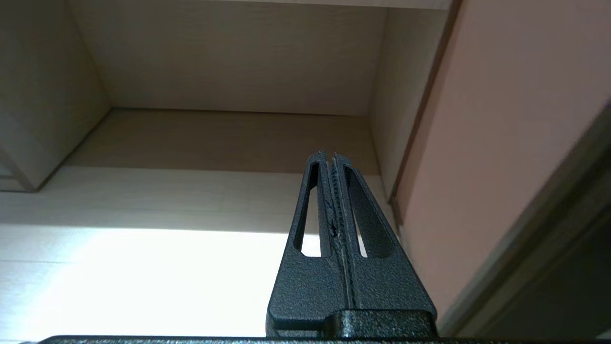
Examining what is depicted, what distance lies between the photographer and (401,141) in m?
0.896

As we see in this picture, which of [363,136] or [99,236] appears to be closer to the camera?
[99,236]

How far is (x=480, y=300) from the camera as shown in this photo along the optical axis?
0.493 metres

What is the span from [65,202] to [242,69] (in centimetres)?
76.8

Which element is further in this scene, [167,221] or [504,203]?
[167,221]

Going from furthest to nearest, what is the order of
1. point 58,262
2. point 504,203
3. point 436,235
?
1. point 58,262
2. point 436,235
3. point 504,203

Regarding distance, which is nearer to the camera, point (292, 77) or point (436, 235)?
point (436, 235)

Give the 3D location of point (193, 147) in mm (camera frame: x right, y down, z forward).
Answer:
(-438, -91, 1186)

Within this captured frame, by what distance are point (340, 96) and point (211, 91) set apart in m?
0.547

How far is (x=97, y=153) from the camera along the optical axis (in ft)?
3.753

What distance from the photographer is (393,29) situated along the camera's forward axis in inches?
39.82

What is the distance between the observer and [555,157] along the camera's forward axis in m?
0.354

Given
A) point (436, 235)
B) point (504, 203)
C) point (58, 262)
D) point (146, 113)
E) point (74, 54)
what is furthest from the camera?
point (146, 113)

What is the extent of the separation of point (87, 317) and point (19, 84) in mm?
718

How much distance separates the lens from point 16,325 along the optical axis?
71.1 cm

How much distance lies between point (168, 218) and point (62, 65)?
2.235ft

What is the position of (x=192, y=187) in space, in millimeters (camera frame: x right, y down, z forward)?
(-390, 52, 1047)

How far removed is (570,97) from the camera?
339 mm

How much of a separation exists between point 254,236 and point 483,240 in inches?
23.99

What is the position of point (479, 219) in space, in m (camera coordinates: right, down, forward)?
(0.288, 0.080, 0.514)

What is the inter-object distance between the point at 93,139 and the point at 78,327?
0.758 meters

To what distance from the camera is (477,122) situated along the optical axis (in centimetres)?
53.3

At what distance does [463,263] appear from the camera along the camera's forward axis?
55.9 centimetres
